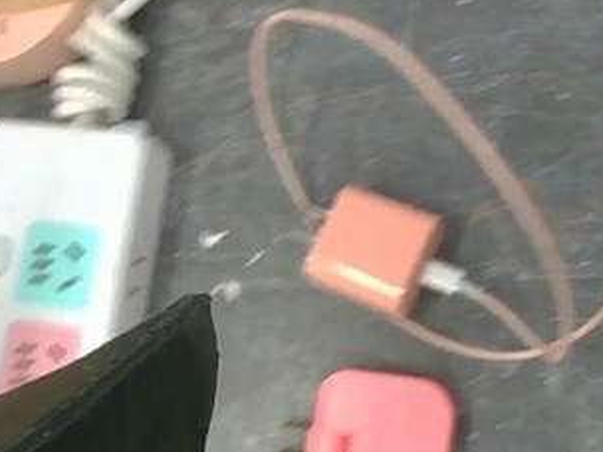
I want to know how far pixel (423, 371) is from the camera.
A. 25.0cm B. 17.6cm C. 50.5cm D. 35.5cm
D
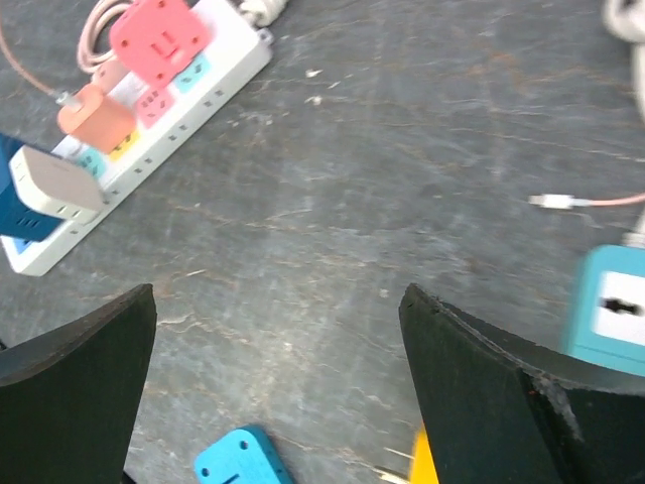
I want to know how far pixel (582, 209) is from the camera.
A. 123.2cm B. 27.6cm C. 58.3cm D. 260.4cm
B
